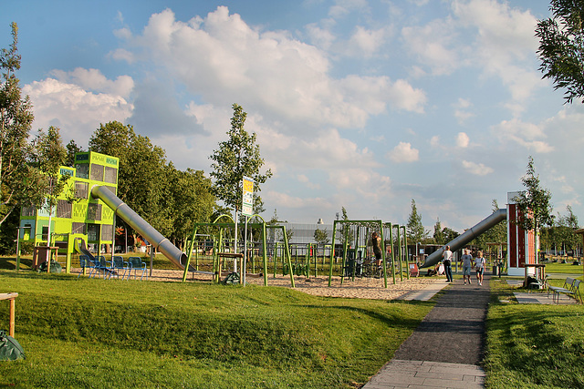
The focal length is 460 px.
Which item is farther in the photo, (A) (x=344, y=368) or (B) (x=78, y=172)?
(B) (x=78, y=172)

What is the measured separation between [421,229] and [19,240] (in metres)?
40.4

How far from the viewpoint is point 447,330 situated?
30.6 ft

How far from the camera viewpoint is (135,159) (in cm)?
5059

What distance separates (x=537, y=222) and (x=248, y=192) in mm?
14514

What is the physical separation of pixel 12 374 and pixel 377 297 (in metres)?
11.0

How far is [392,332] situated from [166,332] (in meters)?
4.40

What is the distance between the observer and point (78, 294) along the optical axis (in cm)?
1065

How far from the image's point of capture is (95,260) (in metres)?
19.2

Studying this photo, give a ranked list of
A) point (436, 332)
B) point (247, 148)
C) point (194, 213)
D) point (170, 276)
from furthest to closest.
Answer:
point (194, 213) → point (247, 148) → point (170, 276) → point (436, 332)

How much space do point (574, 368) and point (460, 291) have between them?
38.2 feet

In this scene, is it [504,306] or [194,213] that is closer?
[504,306]

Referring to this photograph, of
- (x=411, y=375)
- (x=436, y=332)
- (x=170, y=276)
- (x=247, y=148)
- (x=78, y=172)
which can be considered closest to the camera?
(x=411, y=375)

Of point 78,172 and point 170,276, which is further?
point 78,172

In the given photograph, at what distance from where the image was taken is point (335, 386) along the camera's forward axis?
5938 millimetres

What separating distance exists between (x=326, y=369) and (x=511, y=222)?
24.8m

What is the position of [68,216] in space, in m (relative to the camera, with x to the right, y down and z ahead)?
(-15.57, 1.53, 32.09)

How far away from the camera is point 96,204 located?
3422 cm

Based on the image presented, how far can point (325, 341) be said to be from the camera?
783 centimetres

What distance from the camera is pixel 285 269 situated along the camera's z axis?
23.0 meters

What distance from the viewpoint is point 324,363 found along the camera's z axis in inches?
272

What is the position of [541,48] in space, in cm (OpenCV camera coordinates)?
(555, -324, 1022)

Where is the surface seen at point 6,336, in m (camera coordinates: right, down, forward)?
(-4.30, 2.15, 6.94)
